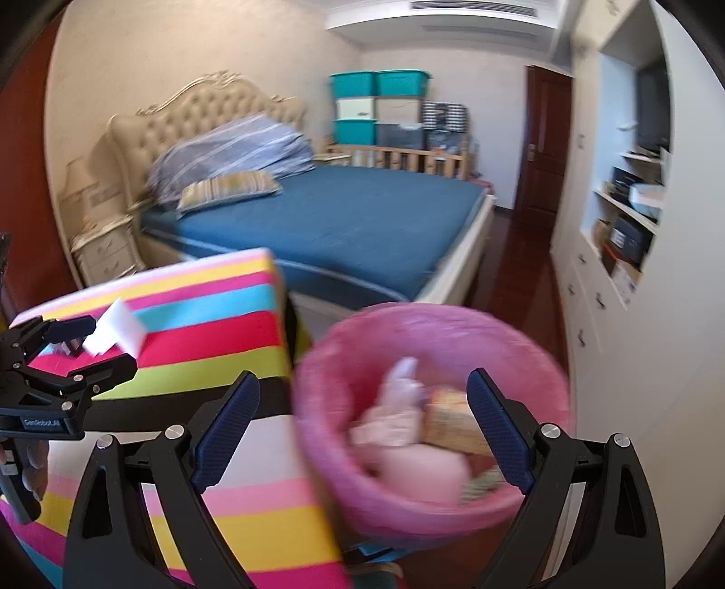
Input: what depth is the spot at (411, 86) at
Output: About 2393 mm.
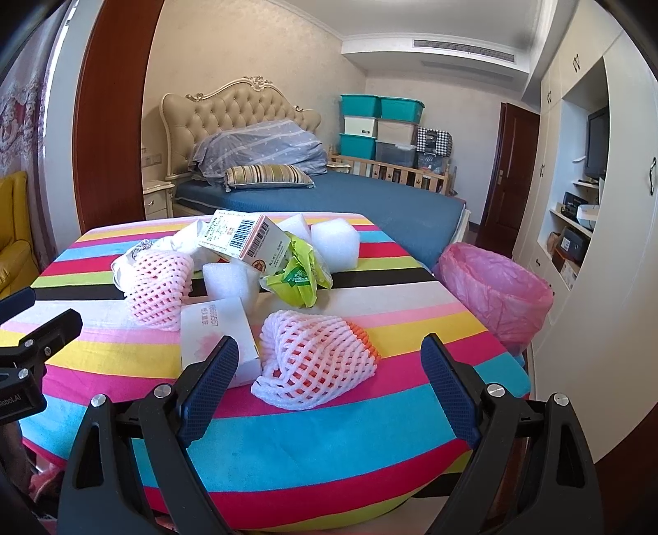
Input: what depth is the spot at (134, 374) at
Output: About 176 mm.
